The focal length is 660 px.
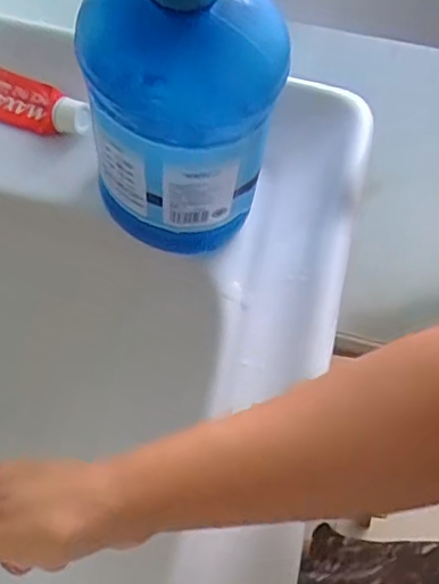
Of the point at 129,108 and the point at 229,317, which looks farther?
the point at 229,317

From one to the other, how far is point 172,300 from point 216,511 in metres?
0.24

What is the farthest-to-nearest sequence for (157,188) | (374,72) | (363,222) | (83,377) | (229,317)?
(363,222) → (374,72) → (83,377) → (229,317) → (157,188)

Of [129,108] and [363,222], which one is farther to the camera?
[363,222]

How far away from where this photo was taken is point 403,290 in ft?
3.46

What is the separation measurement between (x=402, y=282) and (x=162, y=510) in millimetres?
788

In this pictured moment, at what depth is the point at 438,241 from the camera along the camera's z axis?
36.54 inches

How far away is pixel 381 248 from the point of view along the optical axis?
971mm

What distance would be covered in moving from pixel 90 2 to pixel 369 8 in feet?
1.07

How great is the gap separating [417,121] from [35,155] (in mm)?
425

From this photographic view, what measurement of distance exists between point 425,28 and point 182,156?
0.34 metres

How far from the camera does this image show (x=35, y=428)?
1.784 feet

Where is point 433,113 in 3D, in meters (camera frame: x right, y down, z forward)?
(0.219, -0.187, 0.701)

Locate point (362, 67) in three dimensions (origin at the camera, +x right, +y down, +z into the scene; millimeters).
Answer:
(136, -218, 644)

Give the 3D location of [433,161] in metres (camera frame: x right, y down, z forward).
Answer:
(0.243, -0.151, 0.781)

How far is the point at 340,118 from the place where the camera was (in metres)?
0.47

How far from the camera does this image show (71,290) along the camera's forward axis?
1.706 feet

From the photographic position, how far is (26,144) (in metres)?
0.49

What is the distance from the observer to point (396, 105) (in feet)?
2.29

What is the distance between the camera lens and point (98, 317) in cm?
53.5

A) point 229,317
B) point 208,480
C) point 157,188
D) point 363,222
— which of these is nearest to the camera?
point 208,480

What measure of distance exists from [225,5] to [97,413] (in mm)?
366

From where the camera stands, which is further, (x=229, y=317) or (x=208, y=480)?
(x=229, y=317)
